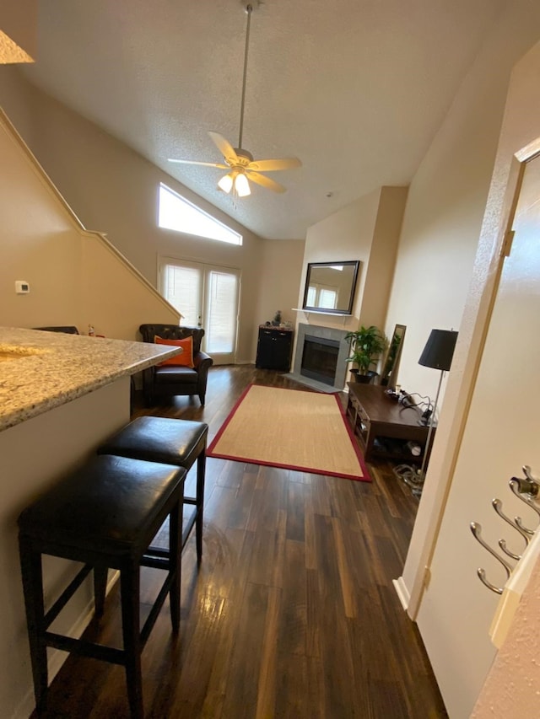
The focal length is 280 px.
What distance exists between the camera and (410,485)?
2428 mm

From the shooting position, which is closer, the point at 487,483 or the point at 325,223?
the point at 487,483

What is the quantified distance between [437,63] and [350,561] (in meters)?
3.84

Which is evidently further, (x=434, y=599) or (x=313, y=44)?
(x=313, y=44)

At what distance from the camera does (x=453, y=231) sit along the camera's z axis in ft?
8.86

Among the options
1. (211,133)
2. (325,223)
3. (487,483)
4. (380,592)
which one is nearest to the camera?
(487,483)

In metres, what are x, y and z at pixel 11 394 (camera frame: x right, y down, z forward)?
(-0.57, 0.08, 0.63)

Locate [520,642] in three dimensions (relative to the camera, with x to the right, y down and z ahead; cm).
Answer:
(33, 38, 38)

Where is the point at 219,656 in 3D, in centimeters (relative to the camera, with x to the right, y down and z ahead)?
(-20, 120, 115)

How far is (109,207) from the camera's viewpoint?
400 cm

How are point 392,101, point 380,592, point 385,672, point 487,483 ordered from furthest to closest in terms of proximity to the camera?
1. point 392,101
2. point 380,592
3. point 385,672
4. point 487,483

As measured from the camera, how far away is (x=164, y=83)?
274 centimetres

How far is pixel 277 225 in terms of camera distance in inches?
227

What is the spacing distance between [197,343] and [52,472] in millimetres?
3349

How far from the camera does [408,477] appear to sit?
254 cm

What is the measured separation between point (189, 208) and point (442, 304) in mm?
4555

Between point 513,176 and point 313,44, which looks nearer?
point 513,176

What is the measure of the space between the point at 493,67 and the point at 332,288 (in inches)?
126

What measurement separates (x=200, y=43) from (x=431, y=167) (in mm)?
2669

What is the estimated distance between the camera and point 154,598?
136cm

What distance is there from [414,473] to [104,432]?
8.34 ft

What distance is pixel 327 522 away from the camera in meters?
1.95

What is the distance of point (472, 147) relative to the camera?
2488 millimetres
